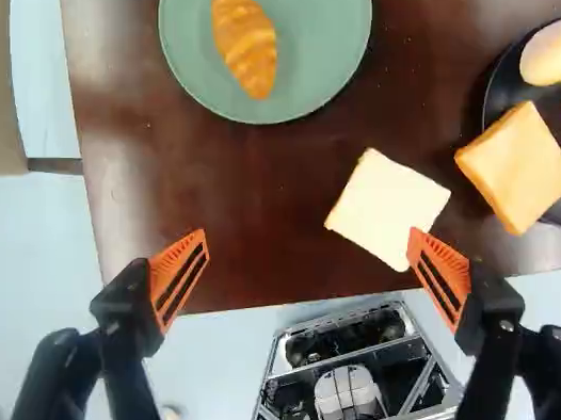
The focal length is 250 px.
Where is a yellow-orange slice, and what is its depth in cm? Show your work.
Location: (518, 165)
Opposite edges: (489, 126), (549, 206)
Size in the image = √((549 - 489)² + (206 - 126)²) = 100 px
Physical size ≈ 11.1 cm
Distance = focal length × physical size / size in the image = 250 × 11.1 / 100 = 27.8 cm
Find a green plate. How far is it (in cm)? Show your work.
Location: (323, 55)
Opposite edges: (158, 21), (371, 21)
Size in the image = 371 - 158 = 213 px
Physical size ≈ 25.5 cm
Distance = focal length × physical size / size in the image = 250 × 25.5 / 213 = 29.9 cm
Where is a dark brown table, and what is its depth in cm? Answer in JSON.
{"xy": [126, 175], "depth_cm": 33.2}
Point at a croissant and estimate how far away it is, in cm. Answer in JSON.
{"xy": [244, 37], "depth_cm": 27.3}
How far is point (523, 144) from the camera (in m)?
0.275
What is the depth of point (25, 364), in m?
1.197
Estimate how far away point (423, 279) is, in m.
0.158
